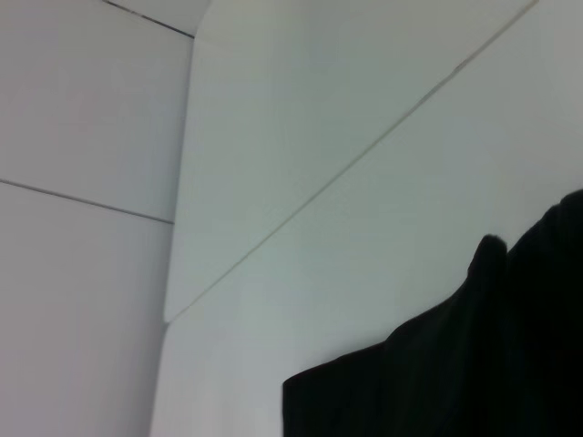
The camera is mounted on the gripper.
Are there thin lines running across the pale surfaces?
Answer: Yes, thin lines run across the pale surfaces.
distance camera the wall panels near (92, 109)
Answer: around 903 millimetres
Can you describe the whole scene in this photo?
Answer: The photo shows plain, pale grey-white surfaces crossed by thin dark lines, like seams between panels or tiles. Two of these surfaces meet along an edge on the left side. A dark, almost black shape with an uneven outline fills the lower right corner.
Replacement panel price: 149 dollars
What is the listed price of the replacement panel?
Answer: 149 dollars
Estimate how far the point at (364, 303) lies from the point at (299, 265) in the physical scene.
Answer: around 110 millimetres
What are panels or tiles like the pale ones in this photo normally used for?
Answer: They are normally used to cover surfaces such as walls or floors.
